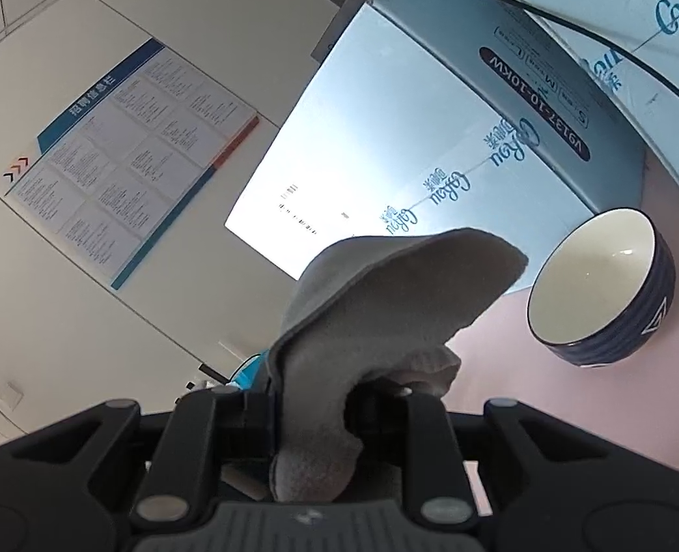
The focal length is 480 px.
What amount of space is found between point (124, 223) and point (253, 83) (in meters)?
1.052

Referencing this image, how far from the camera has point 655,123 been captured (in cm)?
24.2

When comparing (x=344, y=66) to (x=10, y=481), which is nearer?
(x=10, y=481)

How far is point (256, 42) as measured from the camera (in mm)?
2499

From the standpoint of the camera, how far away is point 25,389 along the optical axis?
5.086 ft

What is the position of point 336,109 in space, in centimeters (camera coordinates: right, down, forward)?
(-0.1, -13.5, 37.7)

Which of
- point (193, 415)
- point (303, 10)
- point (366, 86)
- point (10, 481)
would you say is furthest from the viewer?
point (303, 10)

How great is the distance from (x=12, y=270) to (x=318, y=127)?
5.904 ft

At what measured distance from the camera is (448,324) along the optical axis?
0.116 meters

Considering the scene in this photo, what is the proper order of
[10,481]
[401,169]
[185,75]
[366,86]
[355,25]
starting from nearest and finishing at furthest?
[10,481] → [355,25] → [366,86] → [401,169] → [185,75]

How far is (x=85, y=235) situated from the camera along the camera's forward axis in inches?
71.61

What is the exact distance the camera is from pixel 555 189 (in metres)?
0.324

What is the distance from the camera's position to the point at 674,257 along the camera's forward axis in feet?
0.927

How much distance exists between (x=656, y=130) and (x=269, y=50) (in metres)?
2.640

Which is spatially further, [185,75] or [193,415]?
[185,75]

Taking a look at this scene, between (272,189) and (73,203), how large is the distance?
1.683m

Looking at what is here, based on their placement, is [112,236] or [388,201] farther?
[112,236]

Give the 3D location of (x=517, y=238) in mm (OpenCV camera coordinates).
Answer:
(153, -31, 394)

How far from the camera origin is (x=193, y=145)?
215.2 cm

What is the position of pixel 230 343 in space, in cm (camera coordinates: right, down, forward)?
(-45.0, 28.0, 196.1)

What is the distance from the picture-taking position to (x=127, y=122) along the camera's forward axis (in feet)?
6.673

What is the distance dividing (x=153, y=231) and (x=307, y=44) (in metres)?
1.514

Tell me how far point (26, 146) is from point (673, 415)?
7.625ft
